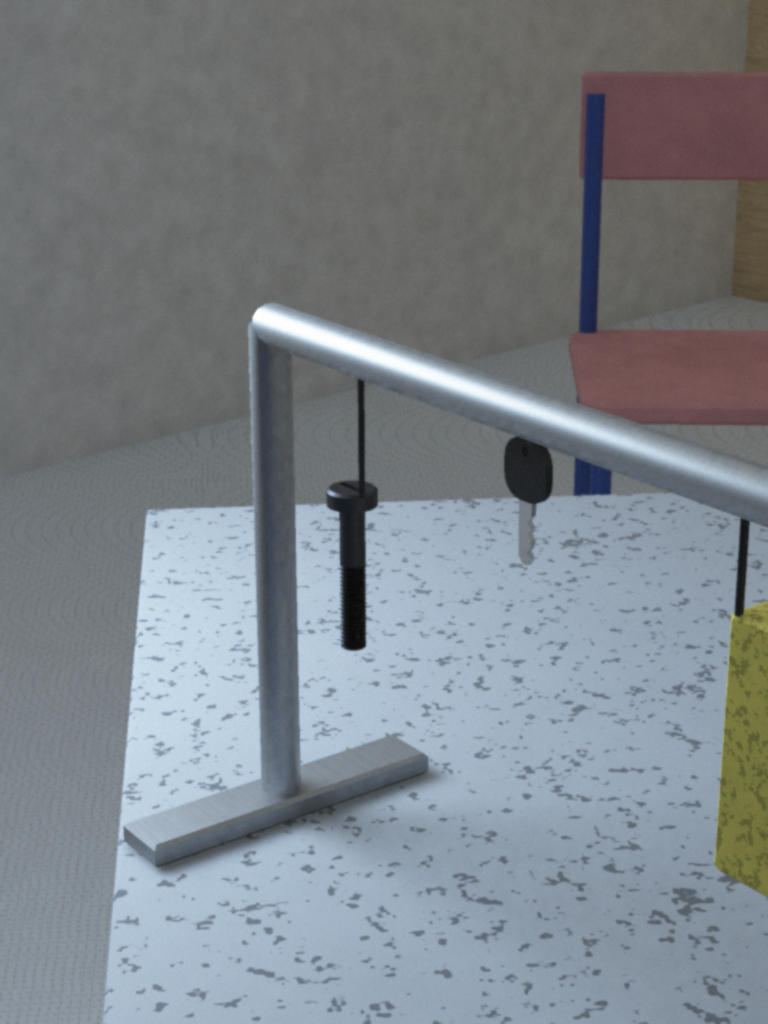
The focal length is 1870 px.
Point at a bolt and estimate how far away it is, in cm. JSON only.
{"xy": [352, 557], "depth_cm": 82.5}
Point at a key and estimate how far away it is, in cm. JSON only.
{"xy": [527, 486], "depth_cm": 71.8}
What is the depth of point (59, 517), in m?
3.458
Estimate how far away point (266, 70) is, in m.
3.877
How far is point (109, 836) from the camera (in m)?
2.339
